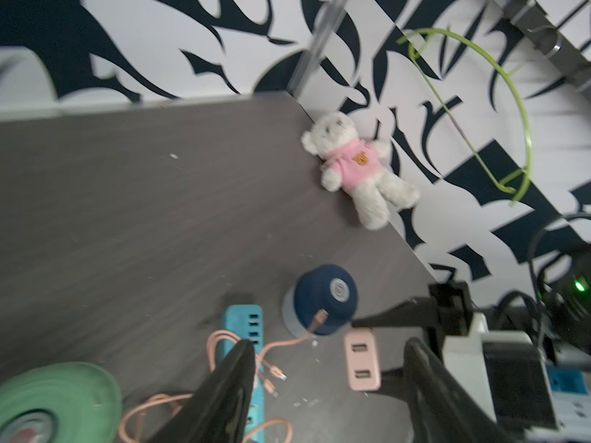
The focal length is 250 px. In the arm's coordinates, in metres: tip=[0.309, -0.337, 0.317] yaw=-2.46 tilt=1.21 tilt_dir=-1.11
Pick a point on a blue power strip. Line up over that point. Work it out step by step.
Blue power strip: pixel (242, 317)
Spot straight below the gripper: (197, 404)
Offset right in the image ≈ 0.026 m
Offset up in the image ≈ 0.089 m
Image right, in the arm's axes = (cos(yaw), sin(yaw)) = (cos(-2.46), sin(-2.46)) = (-0.777, -0.630)
Image up, in the arm's axes = (-sin(yaw), cos(yaw)) = (0.630, -0.777)
Move = offset right × image right + offset up × image up = 0.026 × (-0.777, -0.630) + 0.089 × (0.630, -0.777) = (0.036, -0.086) m
New position = tip + move = (0.309, -0.337) + (0.036, -0.086) = (0.345, -0.423) m
Distance to move = √(0.036² + (-0.086)²) = 0.093 m
Lined up to begin with (within 0.02 m)? 0.093 ≥ 0.02, so no
